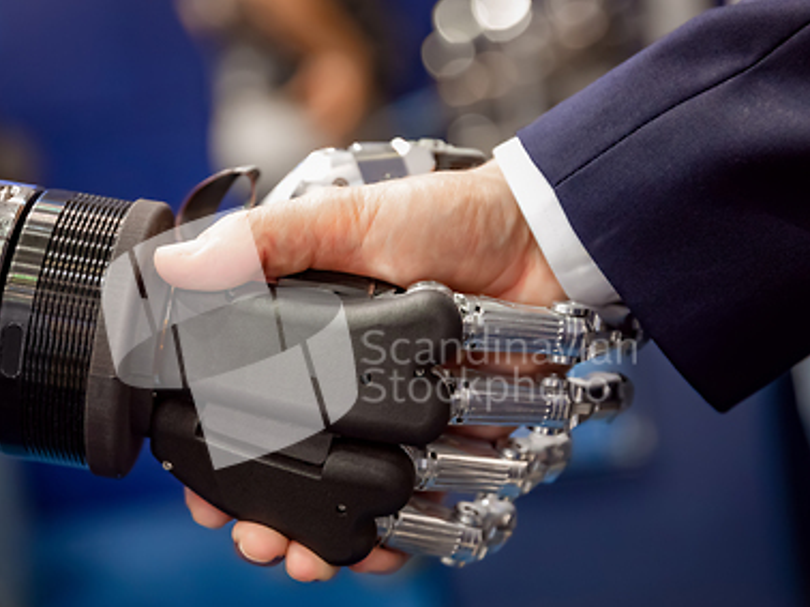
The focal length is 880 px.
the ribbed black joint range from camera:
251 mm
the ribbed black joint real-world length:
77 mm
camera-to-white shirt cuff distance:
294 mm
